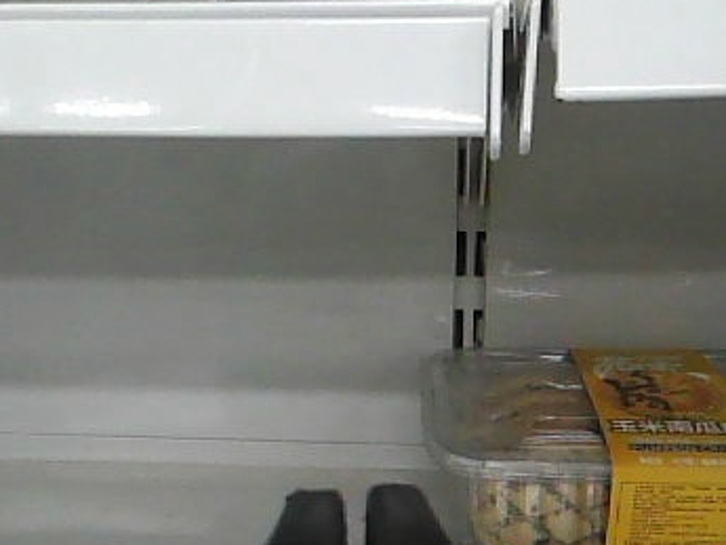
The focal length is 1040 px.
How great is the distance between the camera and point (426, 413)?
0.545 metres

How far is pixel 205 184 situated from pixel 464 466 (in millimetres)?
246

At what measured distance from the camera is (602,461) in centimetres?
48.0

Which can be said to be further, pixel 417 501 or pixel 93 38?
pixel 93 38

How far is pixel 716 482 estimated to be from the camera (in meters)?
0.473

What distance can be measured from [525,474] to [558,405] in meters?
0.067

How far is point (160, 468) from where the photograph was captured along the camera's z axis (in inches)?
26.39

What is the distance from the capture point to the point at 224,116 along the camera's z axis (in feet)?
0.827

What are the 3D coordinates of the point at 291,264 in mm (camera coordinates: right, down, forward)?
(-43, -5, 636)

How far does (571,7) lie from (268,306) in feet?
1.413

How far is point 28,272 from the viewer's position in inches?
25.66

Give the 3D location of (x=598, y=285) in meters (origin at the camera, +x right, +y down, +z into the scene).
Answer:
(0.141, 0.008, 0.625)

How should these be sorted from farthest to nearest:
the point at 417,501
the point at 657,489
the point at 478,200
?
the point at 478,200, the point at 657,489, the point at 417,501

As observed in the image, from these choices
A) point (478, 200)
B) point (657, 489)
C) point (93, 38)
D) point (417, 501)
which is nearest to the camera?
point (417, 501)

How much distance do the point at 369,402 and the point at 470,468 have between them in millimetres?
176

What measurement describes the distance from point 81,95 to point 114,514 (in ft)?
1.364

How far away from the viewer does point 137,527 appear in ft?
1.980

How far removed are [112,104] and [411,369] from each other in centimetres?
41.8

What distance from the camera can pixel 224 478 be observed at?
0.658 meters

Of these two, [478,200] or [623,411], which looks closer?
[623,411]

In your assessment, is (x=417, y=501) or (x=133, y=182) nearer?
(x=417, y=501)

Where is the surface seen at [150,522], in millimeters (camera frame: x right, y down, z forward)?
(-125, 148, 609)

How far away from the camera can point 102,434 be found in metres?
0.677
